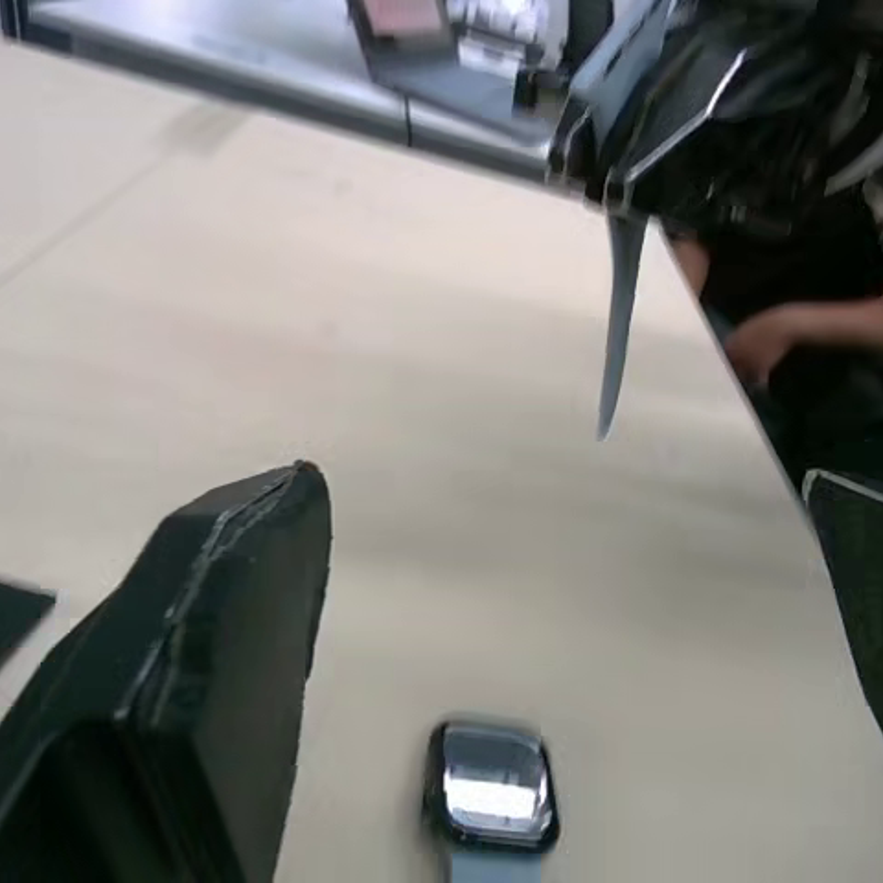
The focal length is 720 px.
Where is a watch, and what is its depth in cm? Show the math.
Pixel: (488, 795)
Endpoints: (424, 801), (556, 801)
Size in pixels = 556 - 424 = 132 px
Real size ≈ 3.5 cm
Distance from the camera = focal length × real size / size in pixels = 720 × 3.5 / 132 = 19.1 cm
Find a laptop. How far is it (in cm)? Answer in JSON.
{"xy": [414, 56], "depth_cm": 103.2}
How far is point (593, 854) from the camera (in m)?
0.192
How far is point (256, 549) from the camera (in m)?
0.069
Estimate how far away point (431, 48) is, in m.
1.089
